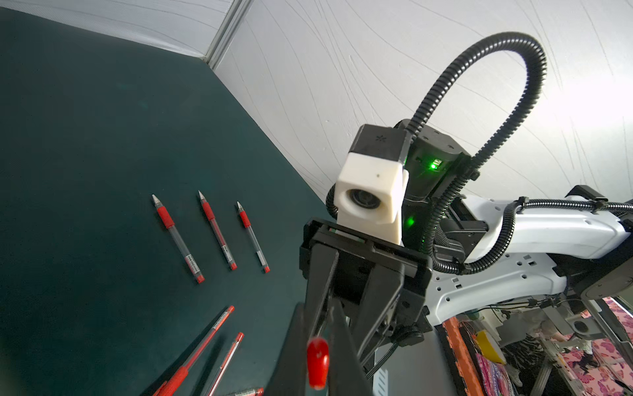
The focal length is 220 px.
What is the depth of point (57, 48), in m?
0.348
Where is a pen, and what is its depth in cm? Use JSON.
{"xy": [161, 209], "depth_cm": 30.8}
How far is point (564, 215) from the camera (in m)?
0.274
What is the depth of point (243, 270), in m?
0.355
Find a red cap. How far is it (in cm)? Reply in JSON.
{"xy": [317, 353], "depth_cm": 7.8}
